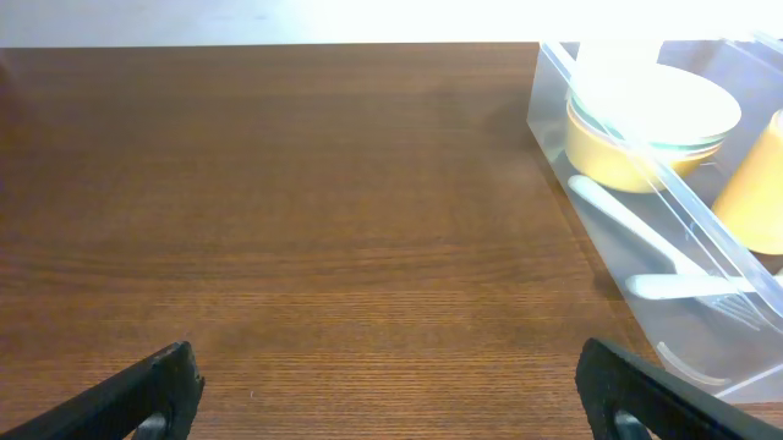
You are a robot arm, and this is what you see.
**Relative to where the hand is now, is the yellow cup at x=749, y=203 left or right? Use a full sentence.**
With the gripper as reference, the yellow cup at x=749, y=203 sits to the right.

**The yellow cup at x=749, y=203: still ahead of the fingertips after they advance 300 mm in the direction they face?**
No

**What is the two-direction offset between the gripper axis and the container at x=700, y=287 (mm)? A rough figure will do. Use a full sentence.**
To center the container at x=700, y=287 on the tool axis, the gripper moves 155 mm right and 45 mm down.

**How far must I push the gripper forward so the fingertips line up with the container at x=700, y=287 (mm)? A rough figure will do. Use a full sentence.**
The along-axis distance from the fingertips to the container at x=700, y=287 works out to 92 mm.

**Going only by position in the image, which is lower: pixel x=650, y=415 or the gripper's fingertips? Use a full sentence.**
Pixel x=650, y=415 is lower in the image.

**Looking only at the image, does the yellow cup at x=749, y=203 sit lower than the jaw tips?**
No.

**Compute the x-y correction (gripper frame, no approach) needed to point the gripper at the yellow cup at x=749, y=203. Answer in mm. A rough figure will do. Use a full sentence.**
In the gripper's frame, pointing the fingers straight at the yellow cup at x=749, y=203 calls for a shift of 252 mm right and 39 mm down.

